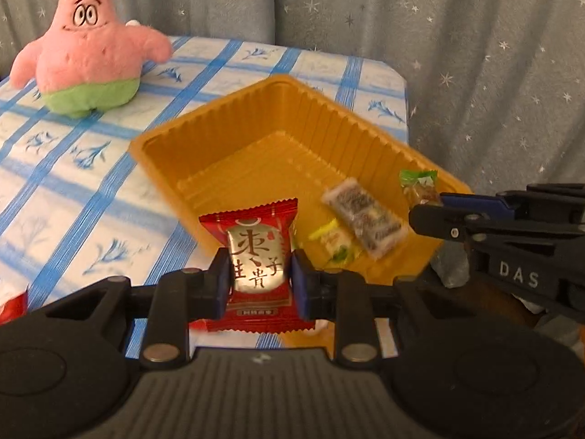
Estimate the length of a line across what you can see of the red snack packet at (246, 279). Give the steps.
Physical span ≈ 5.7 cm
Endpoints: (236, 210), (254, 332)
Apparent span = √((254 − 236)² + (332 − 210)²) = 123 px
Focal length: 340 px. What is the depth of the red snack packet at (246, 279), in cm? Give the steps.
Depth = focal length × physical span / apparent span = 340 × 5.7 / 123 = 15.8 cm
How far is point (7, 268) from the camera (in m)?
0.29
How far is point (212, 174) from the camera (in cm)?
37.7
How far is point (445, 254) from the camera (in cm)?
97.7
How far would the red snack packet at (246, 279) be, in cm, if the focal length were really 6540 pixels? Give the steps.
Depth = focal length × physical span / apparent span = 6540 × 5.7 / 123 = 303.1 cm
